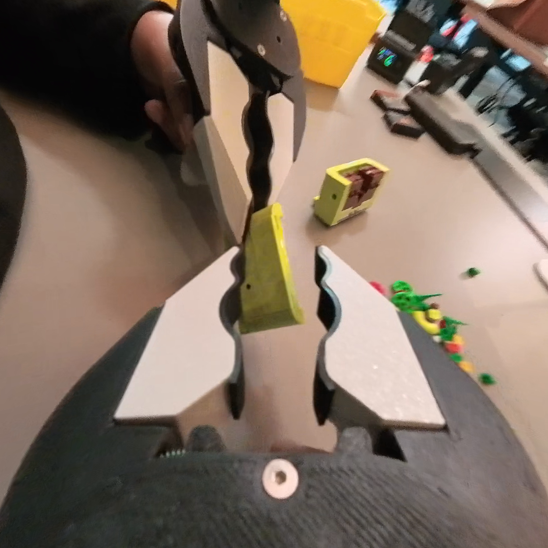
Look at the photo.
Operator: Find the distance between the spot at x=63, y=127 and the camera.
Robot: About 23.3 cm
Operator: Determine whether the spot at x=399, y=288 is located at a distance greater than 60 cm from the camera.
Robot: No
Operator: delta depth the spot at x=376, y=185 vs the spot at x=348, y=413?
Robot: About 19.6 cm
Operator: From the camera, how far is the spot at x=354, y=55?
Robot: About 41.0 cm
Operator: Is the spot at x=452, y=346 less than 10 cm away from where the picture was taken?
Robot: No
